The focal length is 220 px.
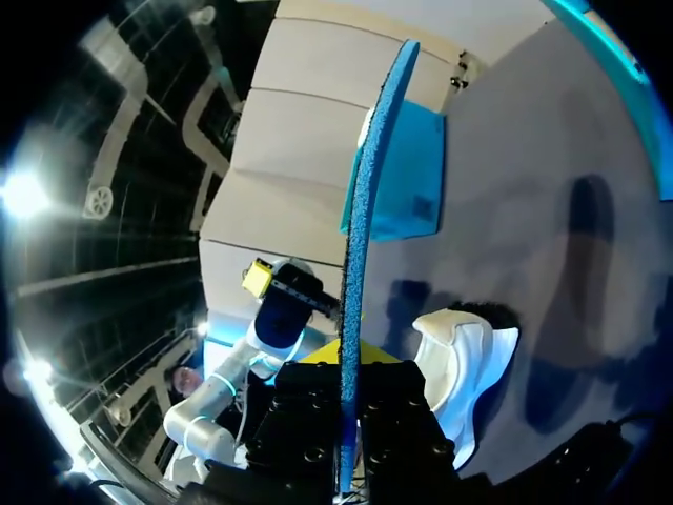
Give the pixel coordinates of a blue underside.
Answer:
(363, 242)

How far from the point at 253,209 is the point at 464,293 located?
173.0 cm

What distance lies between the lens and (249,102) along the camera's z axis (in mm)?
1486

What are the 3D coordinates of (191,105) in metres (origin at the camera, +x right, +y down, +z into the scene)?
(-3.346, -3.219, 2.886)

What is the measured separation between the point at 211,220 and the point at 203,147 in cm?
419.9

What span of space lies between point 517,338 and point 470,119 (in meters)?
0.396

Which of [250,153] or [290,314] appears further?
[250,153]

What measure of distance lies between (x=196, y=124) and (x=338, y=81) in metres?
4.081

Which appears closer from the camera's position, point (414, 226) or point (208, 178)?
point (414, 226)

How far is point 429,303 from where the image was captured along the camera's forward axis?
1.306 feet

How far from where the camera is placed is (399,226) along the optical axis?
449mm

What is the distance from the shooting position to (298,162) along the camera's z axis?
1.796 meters

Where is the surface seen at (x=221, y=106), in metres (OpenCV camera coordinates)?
(-3.168, -3.713, 3.764)

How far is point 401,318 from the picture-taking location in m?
0.498

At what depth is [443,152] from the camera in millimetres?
422

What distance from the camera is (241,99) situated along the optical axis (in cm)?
423.1

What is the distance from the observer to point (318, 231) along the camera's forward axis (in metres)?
1.751

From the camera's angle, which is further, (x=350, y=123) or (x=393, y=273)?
(x=350, y=123)
